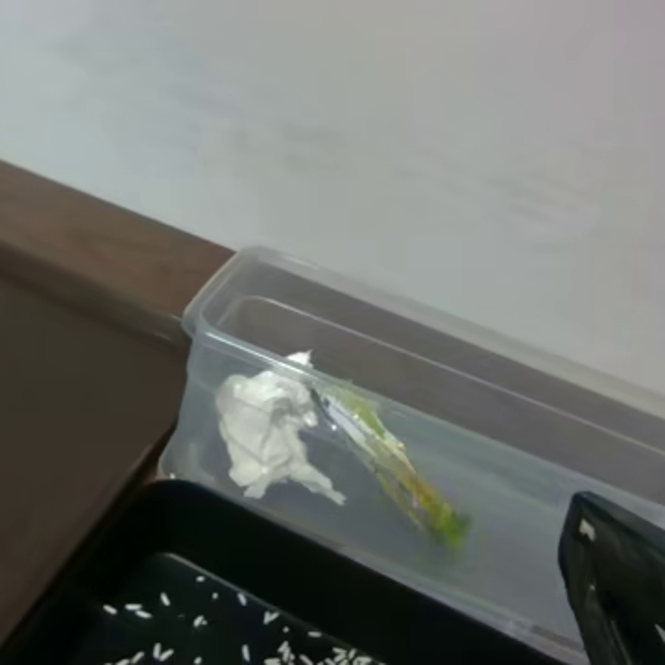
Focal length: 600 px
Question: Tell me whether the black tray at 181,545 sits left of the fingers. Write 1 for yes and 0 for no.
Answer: 1

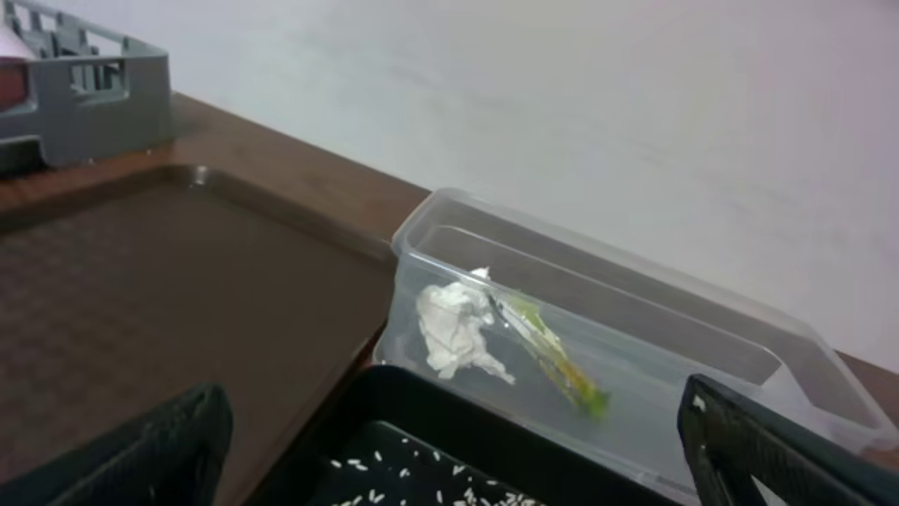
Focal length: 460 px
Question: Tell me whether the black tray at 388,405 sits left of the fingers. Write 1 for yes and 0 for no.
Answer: 1

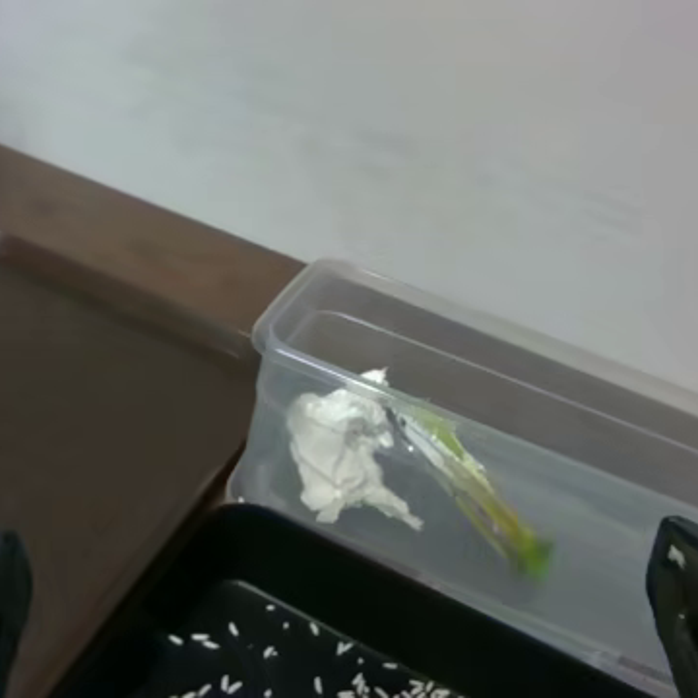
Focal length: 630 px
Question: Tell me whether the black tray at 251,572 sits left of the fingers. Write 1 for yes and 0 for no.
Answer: 1

